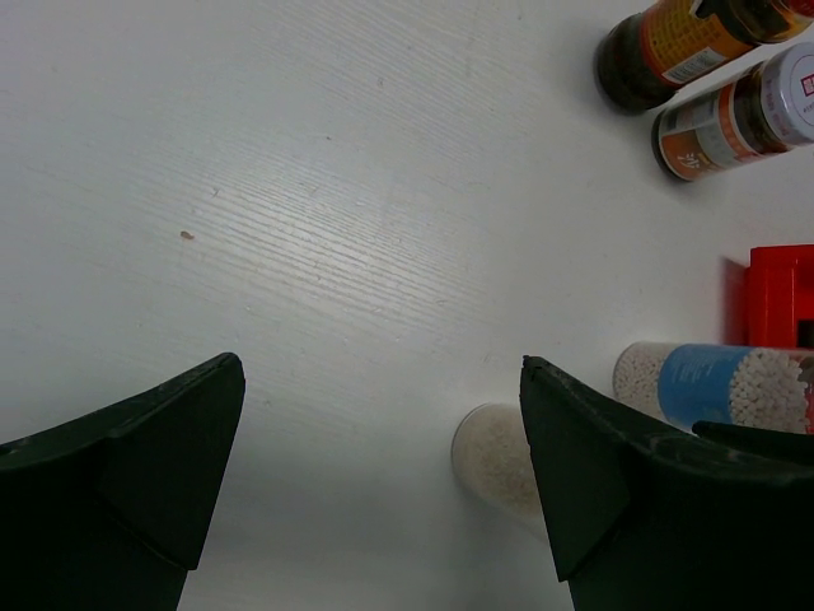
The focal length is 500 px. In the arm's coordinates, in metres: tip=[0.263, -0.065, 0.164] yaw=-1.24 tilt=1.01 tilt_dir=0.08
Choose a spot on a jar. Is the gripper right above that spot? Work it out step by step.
Jar: at (756, 115)
Spot straight below the gripper: (296, 358)
Error right in the picture ~ 0.269 m
Error up in the picture ~ 0.151 m
Picture right, in the arm's axes = (cos(yaw), sin(yaw)) = (cos(-1.24), sin(-1.24)) = (0.325, -0.946)
Picture up, in the arm's axes = (-sin(yaw), cos(yaw)) = (0.946, 0.325)
Move = error right * picture right + error up * picture up = 0.269 * (0.325, -0.946) + 0.151 * (0.946, 0.325) = (0.230, -0.205) m
New position = tip + move = (0.263, -0.065) + (0.230, -0.205) = (0.493, -0.270) m
Distance to move = sqrt(0.230**2 + (-0.205)**2) = 0.308 m
Lined up (within 0.02 m)? 0.308 >= 0.02, so no
